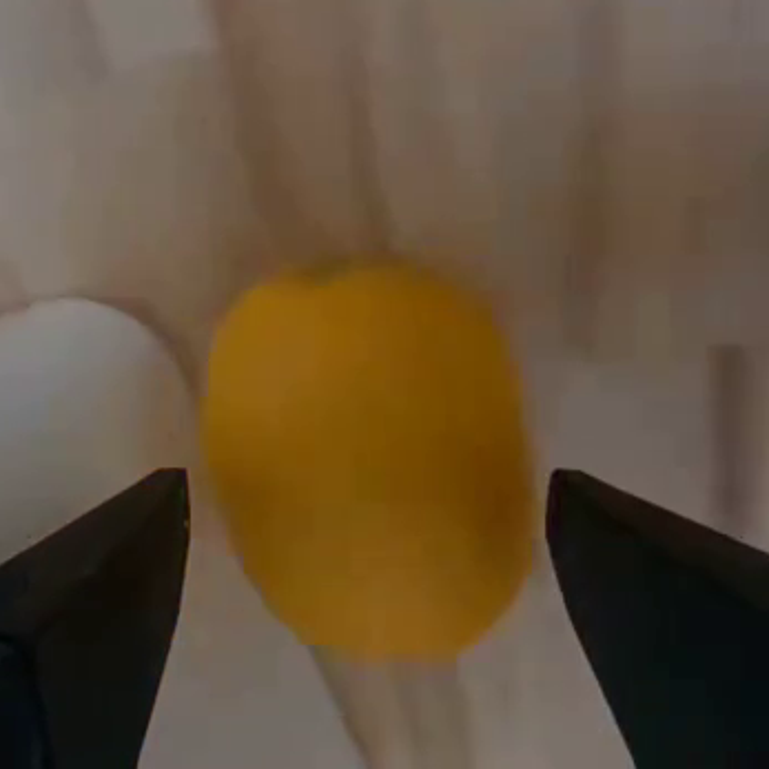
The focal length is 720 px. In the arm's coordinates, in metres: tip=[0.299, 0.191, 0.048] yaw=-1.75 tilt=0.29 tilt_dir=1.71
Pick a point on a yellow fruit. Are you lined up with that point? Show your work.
Yellow fruit: at (362, 406)
Where the gripper would land: (413, 423)
Gap right in the image ≈ -0.010 m
Gap up in the image ≈ 0.002 m
Image right, in the arm's axes = (cos(yaw), sin(yaw)) = (cos(-1.75), sin(-1.75)) = (-0.178, -0.984)
Image up, in the arm's axes = (-sin(yaw), cos(yaw)) = (0.984, -0.178)
Move = gap right × image right + gap up × image up = -0.010 × (-0.178, -0.984) + 0.002 × (0.984, -0.178) = (0.004, 0.009) m
Goal = tip + move = (0.299, 0.191) + (0.004, 0.009) = (0.303, 0.200) m
Length of the move = √(0.004² + 0.009²) = 0.010 m
Lined up (within 0.02 m)? 0.010 < 0.02, so yes
